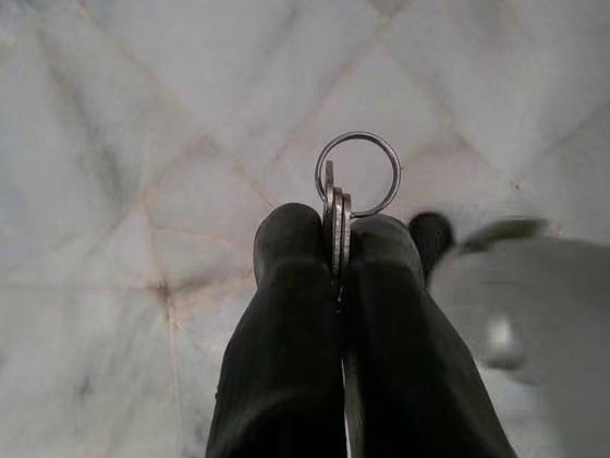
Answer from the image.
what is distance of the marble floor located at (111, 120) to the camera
approximately 68.7 cm
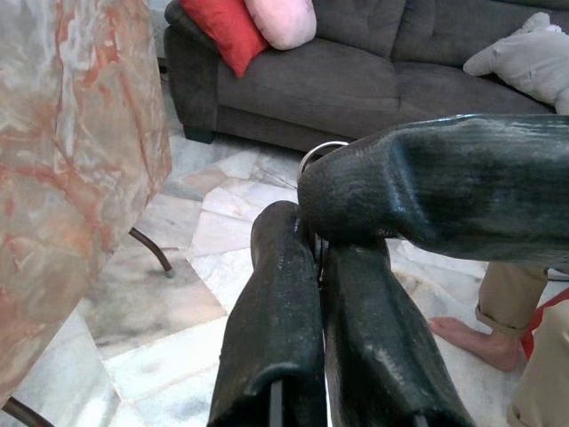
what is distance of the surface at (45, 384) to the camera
approximately 76.2 cm
